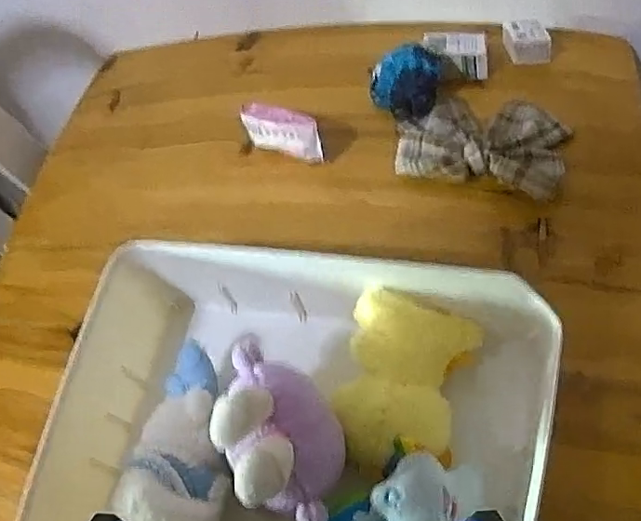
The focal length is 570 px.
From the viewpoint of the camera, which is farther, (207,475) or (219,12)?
(219,12)

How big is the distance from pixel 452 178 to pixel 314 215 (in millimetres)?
120

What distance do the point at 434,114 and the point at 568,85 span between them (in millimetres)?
153

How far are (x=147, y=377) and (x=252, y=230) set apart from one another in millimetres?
155

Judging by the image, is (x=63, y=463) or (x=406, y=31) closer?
(x=63, y=463)

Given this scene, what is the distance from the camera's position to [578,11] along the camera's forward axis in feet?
1.739

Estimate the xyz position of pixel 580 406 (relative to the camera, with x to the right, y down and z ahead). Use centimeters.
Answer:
(18.6, 9.7, 36.4)

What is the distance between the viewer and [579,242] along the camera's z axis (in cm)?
43.0

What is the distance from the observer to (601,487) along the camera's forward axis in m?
0.328

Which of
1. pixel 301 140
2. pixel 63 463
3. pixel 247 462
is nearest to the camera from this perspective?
pixel 247 462

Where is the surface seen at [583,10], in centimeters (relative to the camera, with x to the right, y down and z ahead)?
(28.0, -27.6, 52.5)

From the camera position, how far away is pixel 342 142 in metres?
0.524

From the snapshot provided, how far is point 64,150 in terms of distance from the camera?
651mm

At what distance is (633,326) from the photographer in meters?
0.388

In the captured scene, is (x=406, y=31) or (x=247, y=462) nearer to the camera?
(x=247, y=462)

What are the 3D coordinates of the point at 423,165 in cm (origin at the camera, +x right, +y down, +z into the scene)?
(8.6, -8.1, 47.1)

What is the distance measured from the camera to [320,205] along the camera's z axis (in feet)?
1.601

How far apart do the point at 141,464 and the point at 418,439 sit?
16.7 cm

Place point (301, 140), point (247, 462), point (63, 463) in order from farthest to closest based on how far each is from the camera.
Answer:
point (301, 140)
point (63, 463)
point (247, 462)

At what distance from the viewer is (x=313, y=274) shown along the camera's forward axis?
0.375 metres

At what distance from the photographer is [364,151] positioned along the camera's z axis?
51.3 cm

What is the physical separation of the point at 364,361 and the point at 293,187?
8.21 inches

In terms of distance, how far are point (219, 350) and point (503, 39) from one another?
1.433 ft
